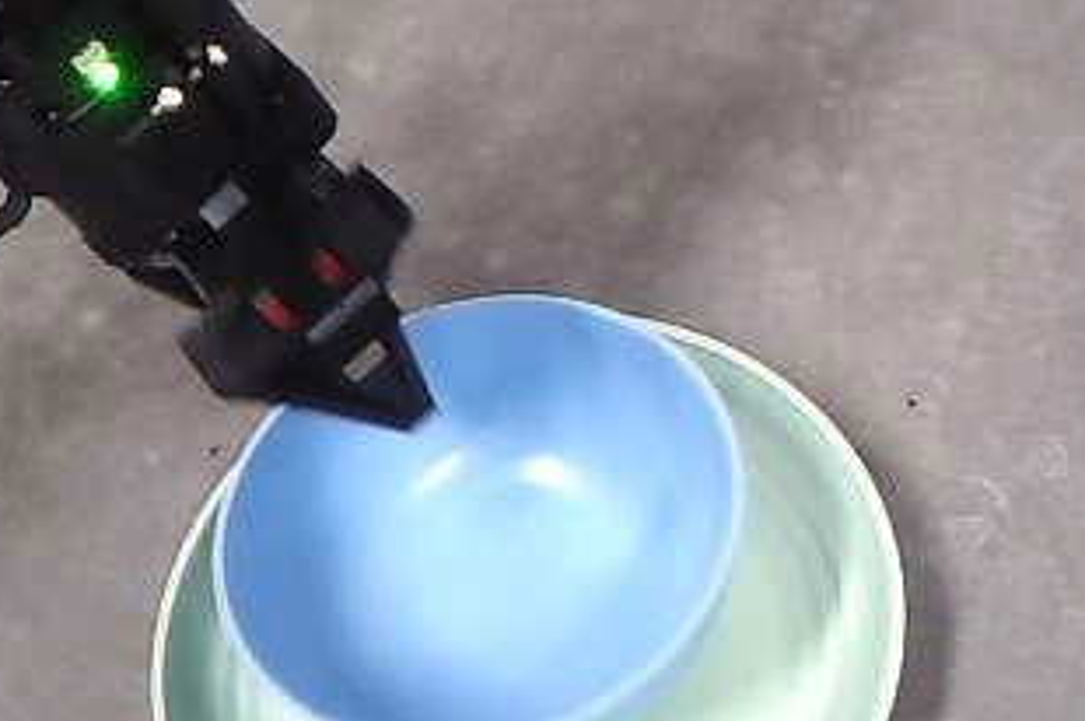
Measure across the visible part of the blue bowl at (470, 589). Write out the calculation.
Real size ≈ 13.5 cm
Opposite edges: (277, 687), (708, 382)
Size in the image = √((708 - 277)² + (687 - 382)²) = 528 px
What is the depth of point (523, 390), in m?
0.447
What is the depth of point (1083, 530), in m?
0.417
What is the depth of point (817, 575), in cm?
42.7
